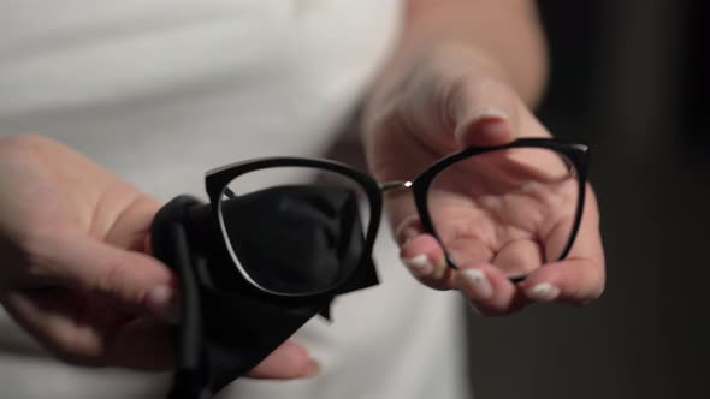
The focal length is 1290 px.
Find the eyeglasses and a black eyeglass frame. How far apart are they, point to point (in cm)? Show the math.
Eyeglasses: pixel (448, 203), depth ≈ 48.0 cm
Black eyeglass frame: pixel (378, 189), depth ≈ 46.2 cm
Offset across the image ≈ 2.7 cm
Depth offset = 48.0 - 46.2 = 1.8 cm
Straight-line distance = sqrt(offset across the image^2 + depth offset^2) = sqrt(2.7^2 + 1.8^2) = 3.2 cm
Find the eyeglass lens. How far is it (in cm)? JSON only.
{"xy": [506, 208], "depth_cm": 47.6}
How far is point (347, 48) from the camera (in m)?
0.55
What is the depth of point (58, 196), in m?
0.43
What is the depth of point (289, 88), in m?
0.54
